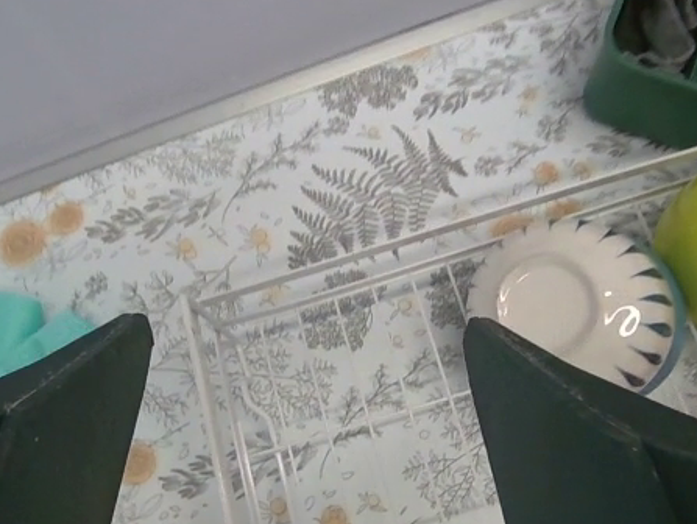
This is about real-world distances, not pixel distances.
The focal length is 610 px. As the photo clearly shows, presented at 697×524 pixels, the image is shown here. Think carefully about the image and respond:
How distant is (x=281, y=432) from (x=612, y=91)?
335 mm

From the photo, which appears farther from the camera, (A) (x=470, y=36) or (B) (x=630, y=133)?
(A) (x=470, y=36)

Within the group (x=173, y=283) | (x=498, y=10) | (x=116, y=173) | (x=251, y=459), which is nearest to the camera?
(x=251, y=459)

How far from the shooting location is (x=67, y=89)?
0.45m

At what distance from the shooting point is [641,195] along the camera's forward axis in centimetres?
46.3

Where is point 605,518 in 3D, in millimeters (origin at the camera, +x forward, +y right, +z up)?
(83, 34, -34)

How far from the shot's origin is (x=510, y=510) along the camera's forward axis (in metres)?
0.12

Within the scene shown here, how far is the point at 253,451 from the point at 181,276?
5.54 inches

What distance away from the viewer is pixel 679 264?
37.2cm

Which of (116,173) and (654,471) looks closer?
(654,471)

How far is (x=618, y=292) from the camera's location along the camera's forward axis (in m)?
0.32

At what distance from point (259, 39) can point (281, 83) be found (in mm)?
45

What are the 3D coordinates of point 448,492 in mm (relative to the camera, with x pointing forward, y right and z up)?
(408, 65, -152)

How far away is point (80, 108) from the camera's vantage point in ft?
1.54

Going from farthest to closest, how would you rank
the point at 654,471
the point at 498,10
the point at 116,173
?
the point at 498,10, the point at 116,173, the point at 654,471

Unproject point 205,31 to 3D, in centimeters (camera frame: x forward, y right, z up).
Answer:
(44.6, -10.7, 17.1)

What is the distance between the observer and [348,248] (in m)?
0.46

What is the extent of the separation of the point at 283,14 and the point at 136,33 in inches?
4.33

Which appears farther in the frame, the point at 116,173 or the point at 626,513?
the point at 116,173

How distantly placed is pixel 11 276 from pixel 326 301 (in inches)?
9.90

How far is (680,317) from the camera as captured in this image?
356mm

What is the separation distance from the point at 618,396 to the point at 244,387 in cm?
36.2

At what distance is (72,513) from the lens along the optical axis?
10.2cm
